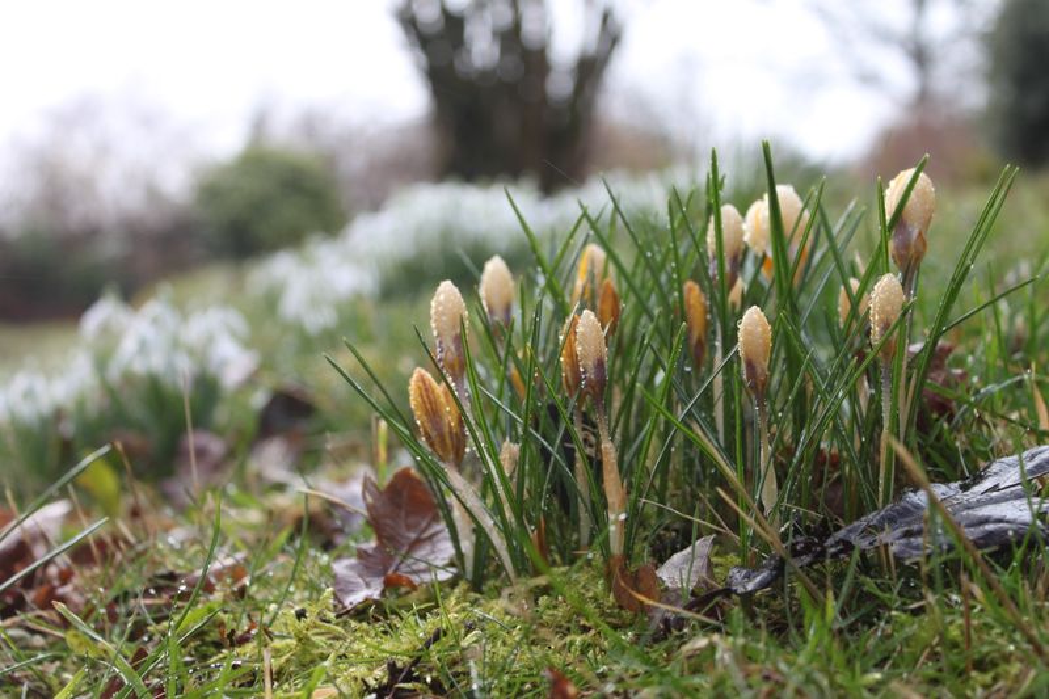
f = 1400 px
Q: What distance is the crocus bud @ <449, 329> from the camera at? Answer in a sentence.
A: Looking through the camera, the crocus bud @ <449, 329> is about 40.0 centimetres away.
Q: In this picture, how far from the camera is the dark wet leaf @ <396, 542>? Answer in a sentence.
A: The dark wet leaf @ <396, 542> appears at a camera distance of 45.9 centimetres.
Q: For this image, determine the depth of point <353, 585>. Answer in a sentence.
A: The range from the camera to point <353, 585> is 44.6 centimetres.
Q: How far does point <901, 516> lie from the point of view of this shot? Answer in a sentence.
A: The camera's distance to point <901, 516> comes out to 36.8 centimetres.
